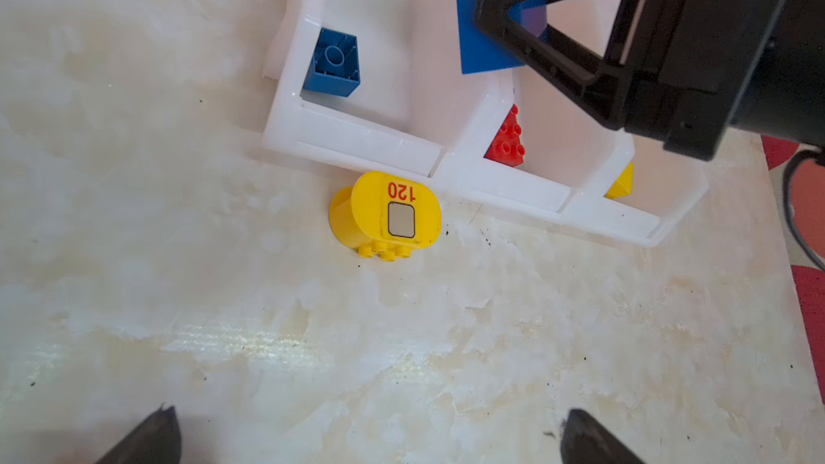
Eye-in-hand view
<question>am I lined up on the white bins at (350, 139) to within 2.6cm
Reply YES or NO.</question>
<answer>YES</answer>
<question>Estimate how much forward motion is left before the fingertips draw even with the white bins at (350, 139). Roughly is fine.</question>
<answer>6in from the fingertips.</answer>
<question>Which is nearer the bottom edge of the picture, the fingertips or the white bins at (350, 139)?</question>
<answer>The fingertips are closer to the bottom edge than the white bins at (350, 139).</answer>
